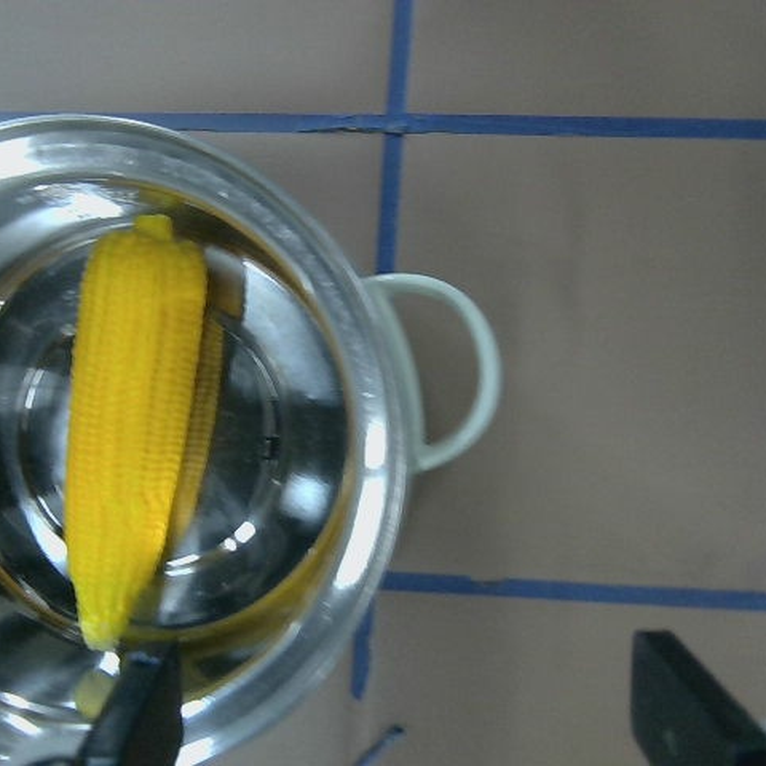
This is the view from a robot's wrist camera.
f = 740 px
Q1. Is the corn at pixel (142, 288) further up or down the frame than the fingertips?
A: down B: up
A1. B

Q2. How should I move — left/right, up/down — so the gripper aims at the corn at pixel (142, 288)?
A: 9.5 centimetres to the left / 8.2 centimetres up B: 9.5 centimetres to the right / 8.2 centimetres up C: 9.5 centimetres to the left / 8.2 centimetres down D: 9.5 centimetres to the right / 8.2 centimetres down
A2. A

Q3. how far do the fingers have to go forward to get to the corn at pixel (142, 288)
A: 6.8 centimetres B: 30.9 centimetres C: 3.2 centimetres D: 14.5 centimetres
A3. D

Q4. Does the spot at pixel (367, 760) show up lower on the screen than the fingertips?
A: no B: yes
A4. B

